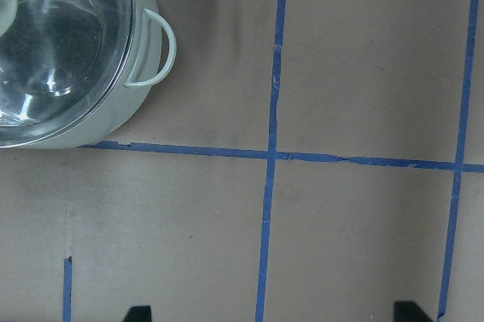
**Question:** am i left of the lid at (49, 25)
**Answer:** No

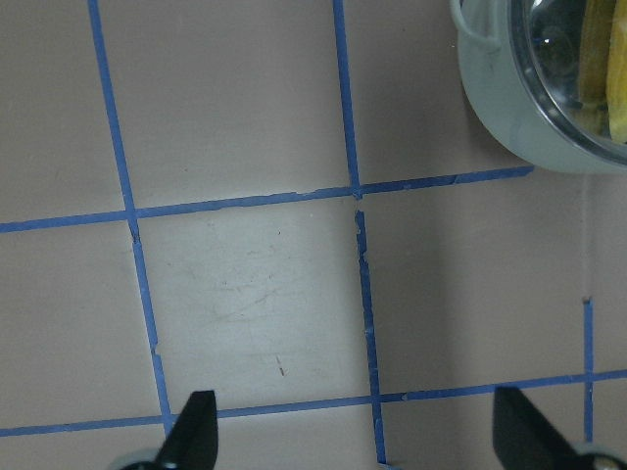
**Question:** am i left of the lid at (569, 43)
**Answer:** Yes

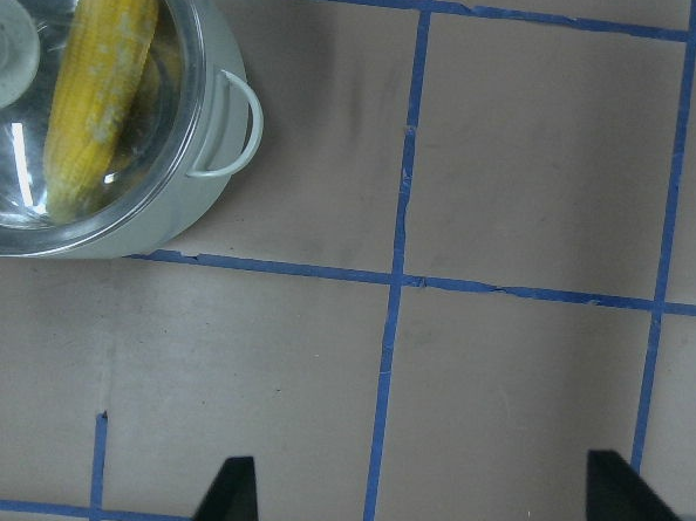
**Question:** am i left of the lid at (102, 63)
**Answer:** No

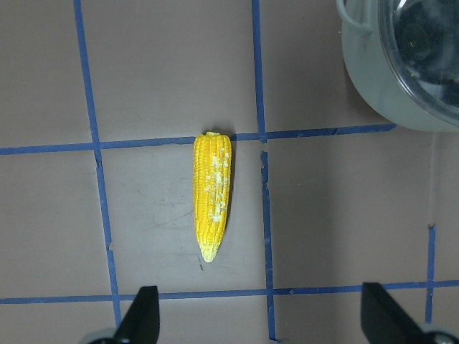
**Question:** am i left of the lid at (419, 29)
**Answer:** Yes

